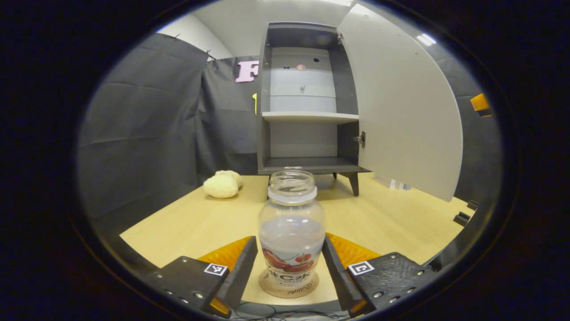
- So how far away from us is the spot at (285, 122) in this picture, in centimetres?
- 62.5 centimetres
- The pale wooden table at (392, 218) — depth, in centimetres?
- 33.2 centimetres
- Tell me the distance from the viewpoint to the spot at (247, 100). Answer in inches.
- 44.6 inches
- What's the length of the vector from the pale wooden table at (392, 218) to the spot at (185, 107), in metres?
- 1.505 metres
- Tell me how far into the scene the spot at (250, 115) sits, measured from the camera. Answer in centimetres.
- 113.8 centimetres
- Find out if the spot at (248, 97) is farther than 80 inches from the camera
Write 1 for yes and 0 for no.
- 0
